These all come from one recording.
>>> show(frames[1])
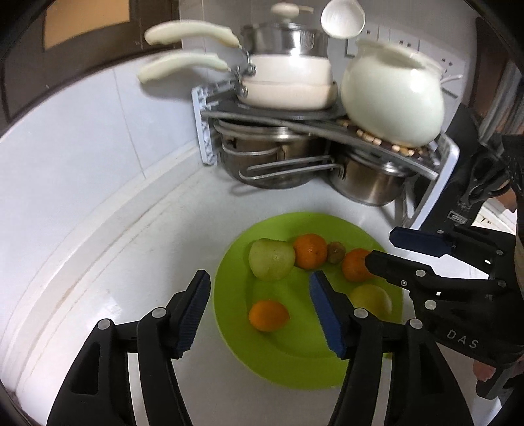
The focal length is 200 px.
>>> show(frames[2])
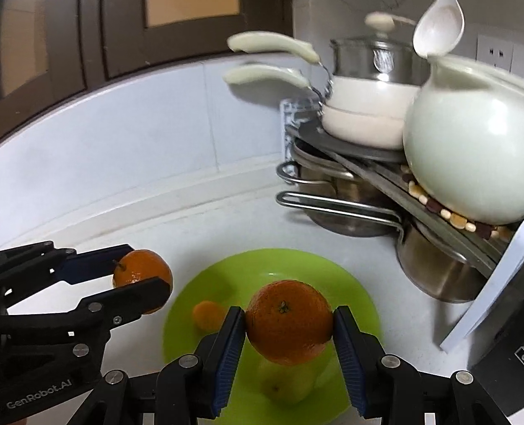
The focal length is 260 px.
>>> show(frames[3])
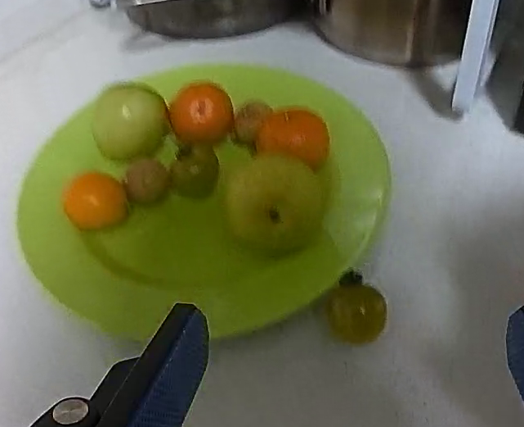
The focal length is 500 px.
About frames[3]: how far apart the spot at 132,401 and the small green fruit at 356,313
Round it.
They're about 15 cm apart.

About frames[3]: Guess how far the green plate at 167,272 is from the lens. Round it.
Roughly 26 cm from the viewpoint.

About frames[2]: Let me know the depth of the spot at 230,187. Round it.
Roughly 48 cm from the viewpoint.

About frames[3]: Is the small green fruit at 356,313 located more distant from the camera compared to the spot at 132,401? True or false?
true

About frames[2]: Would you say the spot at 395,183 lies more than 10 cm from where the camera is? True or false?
true

